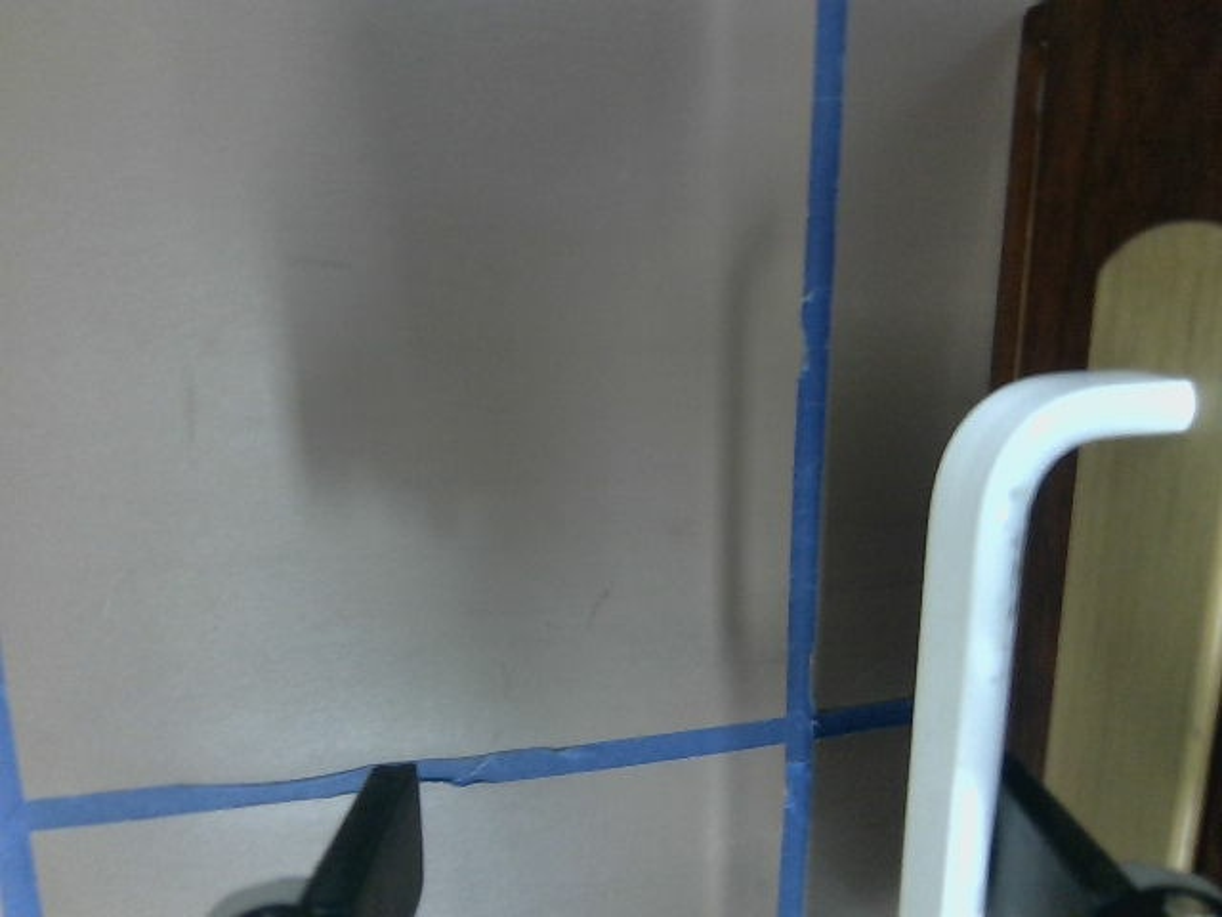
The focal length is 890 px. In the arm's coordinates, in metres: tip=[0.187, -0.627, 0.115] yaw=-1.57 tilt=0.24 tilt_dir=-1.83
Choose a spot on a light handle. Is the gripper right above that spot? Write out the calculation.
Light handle: at (974, 631)
Going straight down, the gripper lands at: (568, 583)
Offset right in the picture ≈ 0.047 m
Offset up in the picture ≈ 0.029 m (as if seen from straight overhead; perspective puts the point's pixel below the landing spot)
Picture right, in the arm's axes = (cos(yaw), sin(yaw)) = (cos(-1.57), sin(-1.57)) = (0.001, -1.000)
Picture up, in the arm's axes = (-sin(yaw), cos(yaw)) = (1.000, 0.001)
Move = offset right × picture right + offset up × picture up = 0.047 × (0.001, -1.000) + 0.029 × (1.000, 0.001) = (0.029, -0.047) m
Target = tip + move = (0.187, -0.627) + (0.029, -0.047) = (0.216, -0.674) m
Length of the move = √(0.029² + (-0.047)²) = 0.055 m
Lined up (within 0.02 m)? 0.055 ≥ 0.02, so no
